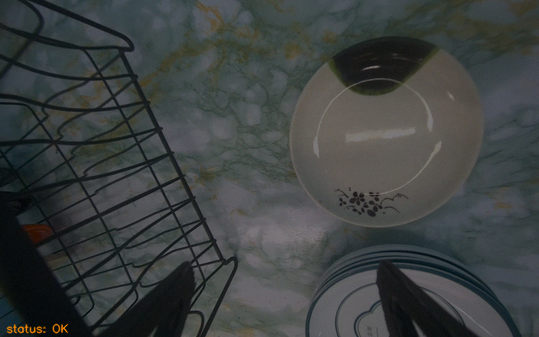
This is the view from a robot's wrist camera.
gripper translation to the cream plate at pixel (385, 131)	right: 3.7 inches; up: 1.4 inches; forward: 4.1 inches
